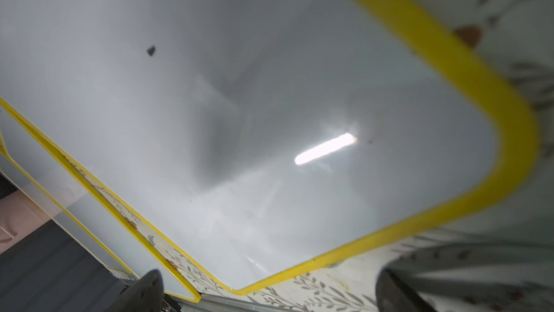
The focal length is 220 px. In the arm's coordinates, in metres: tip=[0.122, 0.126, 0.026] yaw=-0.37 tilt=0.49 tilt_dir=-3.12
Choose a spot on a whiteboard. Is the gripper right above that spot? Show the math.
Whiteboard: at (15, 133)
Spot straight below the gripper: (293, 239)
Error right in the image ≈ -0.334 m
Error up in the image ≈ -0.027 m (measured parallel to the ground, though from here the point appears above the landing spot)
Image right, in the arm's axes = (cos(yaw), sin(yaw)) = (cos(-0.37), sin(-0.37)) = (0.932, -0.362)
Image up, in the arm's axes = (-sin(yaw), cos(yaw)) = (0.362, 0.932)
Move = error right × image right + error up × image up = -0.334 × (0.932, -0.362) + (-0.027) × (0.362, 0.932) = (-0.321, 0.096) m
New position = tip + move = (0.122, 0.126) + (-0.321, 0.096) = (-0.199, 0.222) m
Distance to move = √((-0.321)² + 0.096²) = 0.335 m
Lined up (within 0.02 m)? 0.335 ≥ 0.02, so no
